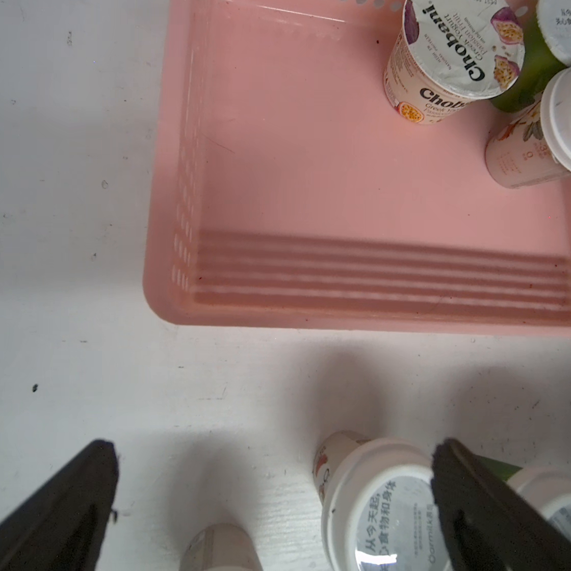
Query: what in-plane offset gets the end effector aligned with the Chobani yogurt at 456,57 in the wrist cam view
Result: The horizontal and vertical correction to target the Chobani yogurt at 456,57 is 12.4 centimetres right and 9.7 centimetres up.
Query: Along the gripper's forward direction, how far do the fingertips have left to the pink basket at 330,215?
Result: Ignoring sideways offset, the pink basket is ahead of the fingertips along the gripper's pointing direction by 18.5 centimetres.
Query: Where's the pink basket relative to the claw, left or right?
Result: Relative to the gripper, the pink basket is on the right.
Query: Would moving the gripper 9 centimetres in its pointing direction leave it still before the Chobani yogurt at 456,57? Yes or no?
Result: Yes.
